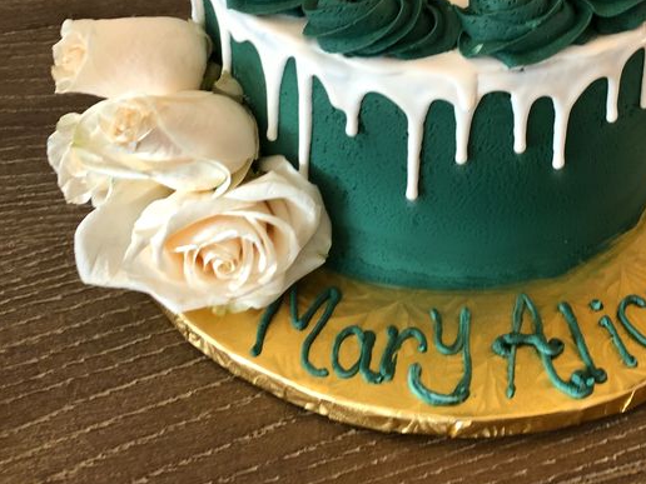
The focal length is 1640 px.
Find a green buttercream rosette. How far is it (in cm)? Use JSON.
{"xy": [382, 16], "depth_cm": 62.3}
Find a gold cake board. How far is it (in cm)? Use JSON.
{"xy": [611, 327], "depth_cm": 67.4}
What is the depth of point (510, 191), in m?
0.67
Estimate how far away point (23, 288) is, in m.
0.70
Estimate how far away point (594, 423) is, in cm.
65.1
